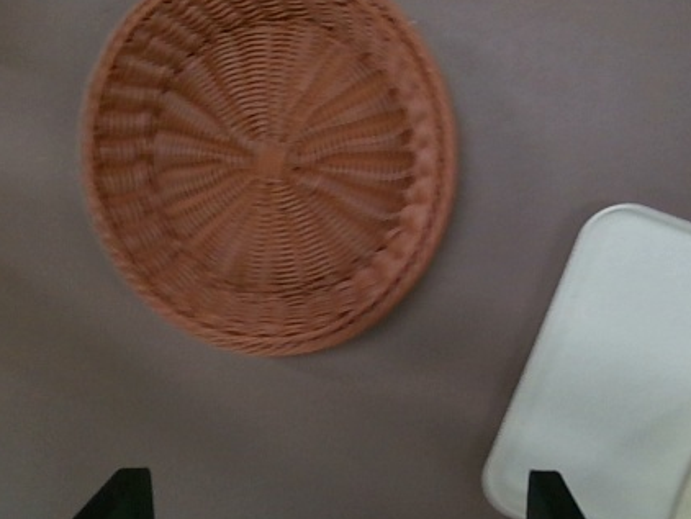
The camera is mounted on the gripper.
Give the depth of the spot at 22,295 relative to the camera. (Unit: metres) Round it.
0.61 m.

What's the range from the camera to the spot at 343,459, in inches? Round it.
21 in.

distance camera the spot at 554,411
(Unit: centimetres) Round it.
49 cm.

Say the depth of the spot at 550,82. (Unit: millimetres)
467 mm.

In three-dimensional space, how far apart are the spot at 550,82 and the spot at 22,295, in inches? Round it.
20 in.

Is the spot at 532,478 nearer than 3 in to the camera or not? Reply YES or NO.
NO.

